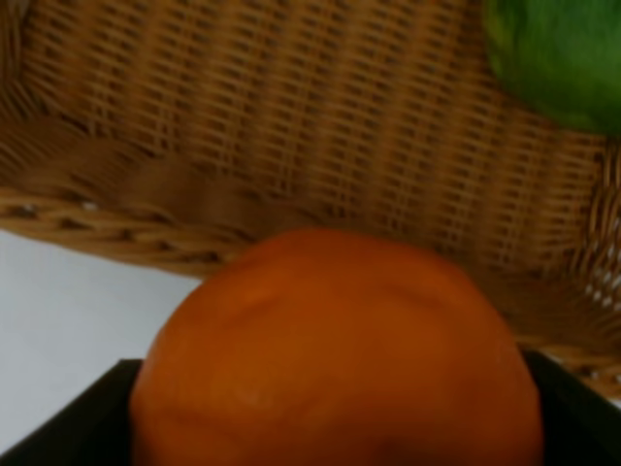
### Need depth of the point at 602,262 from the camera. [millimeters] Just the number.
239

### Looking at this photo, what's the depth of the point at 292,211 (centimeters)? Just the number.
22.2

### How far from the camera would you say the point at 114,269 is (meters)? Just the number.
0.240

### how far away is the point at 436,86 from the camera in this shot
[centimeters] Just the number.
23.8

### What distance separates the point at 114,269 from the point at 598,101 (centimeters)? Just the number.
19.3

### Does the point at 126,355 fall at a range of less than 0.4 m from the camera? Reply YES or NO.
YES.

